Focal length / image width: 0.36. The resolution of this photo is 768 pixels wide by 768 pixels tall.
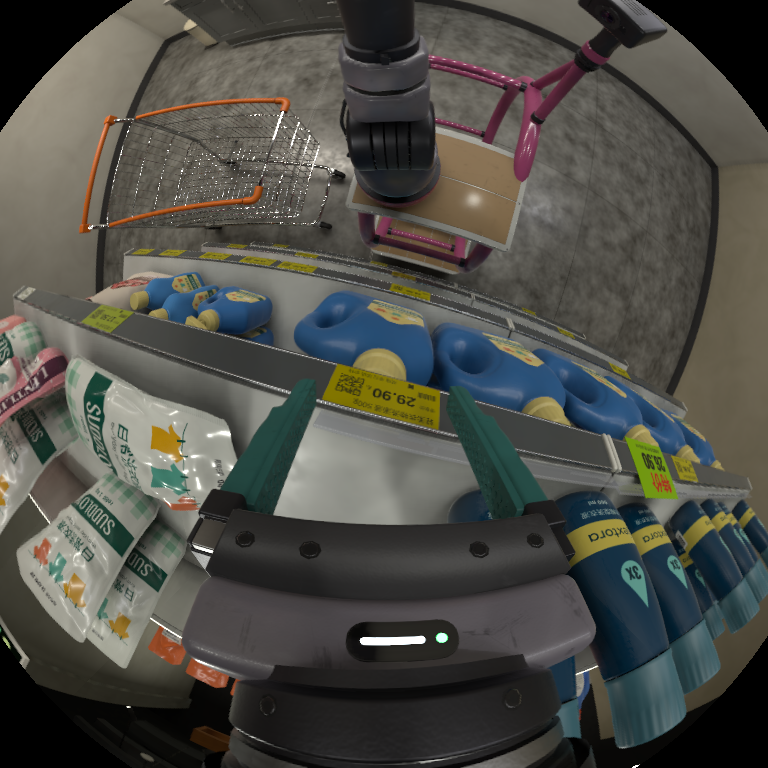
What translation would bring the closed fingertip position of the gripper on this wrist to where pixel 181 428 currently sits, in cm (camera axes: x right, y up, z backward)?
(-16.7, -3.0, -1.7)

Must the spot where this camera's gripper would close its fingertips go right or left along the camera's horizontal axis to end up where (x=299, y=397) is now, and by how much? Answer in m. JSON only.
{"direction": "left", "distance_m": 0.043}

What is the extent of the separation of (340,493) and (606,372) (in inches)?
29.49

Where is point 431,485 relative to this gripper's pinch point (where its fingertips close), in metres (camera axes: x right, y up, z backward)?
(0.042, -0.080, -0.056)

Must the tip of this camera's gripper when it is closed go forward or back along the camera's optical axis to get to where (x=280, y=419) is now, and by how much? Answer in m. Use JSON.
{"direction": "back", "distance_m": 0.052}

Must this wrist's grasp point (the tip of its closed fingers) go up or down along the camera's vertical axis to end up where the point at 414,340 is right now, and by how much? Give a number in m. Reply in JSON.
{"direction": "up", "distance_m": 0.066}

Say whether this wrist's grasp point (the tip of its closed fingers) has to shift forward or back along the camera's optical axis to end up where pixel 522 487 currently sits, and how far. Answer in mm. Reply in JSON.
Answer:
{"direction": "back", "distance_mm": 85}

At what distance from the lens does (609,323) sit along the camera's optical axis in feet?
4.730

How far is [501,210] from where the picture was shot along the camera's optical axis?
48.9 centimetres

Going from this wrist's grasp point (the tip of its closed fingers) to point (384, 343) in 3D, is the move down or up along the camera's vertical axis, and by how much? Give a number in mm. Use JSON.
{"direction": "up", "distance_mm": 58}

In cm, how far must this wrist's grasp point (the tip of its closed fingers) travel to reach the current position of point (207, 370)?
15.7

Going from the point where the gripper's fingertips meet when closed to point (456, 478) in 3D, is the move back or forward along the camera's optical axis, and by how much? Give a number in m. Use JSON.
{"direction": "forward", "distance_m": 0.051}

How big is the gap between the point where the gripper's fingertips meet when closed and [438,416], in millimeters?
64

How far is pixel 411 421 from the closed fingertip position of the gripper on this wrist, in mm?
46

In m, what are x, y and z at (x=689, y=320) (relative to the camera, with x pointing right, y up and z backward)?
(2.640, 0.549, -1.281)

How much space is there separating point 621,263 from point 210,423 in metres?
2.225

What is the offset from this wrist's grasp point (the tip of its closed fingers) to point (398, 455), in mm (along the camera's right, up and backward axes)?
(12, -50, -46)

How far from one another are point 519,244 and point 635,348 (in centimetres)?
124.9

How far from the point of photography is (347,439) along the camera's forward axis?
0.212 metres

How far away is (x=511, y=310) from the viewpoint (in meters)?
0.990
